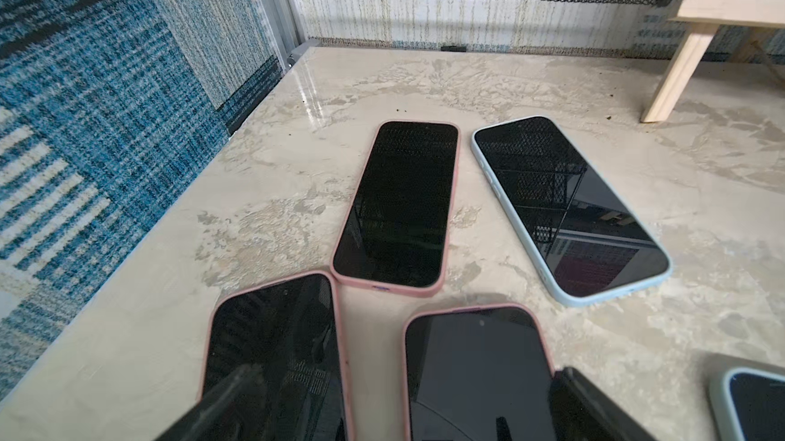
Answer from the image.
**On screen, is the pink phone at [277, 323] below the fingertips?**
No.

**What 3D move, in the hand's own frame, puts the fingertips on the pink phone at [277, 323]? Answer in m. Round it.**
0.07 m to the left, 0.04 m down, 0.06 m forward.

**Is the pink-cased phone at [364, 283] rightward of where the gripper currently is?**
No.

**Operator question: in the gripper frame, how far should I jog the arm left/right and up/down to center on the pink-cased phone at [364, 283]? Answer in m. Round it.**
0.03 m to the left, 0.03 m down.

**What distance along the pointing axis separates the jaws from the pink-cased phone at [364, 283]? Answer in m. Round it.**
0.08 m.

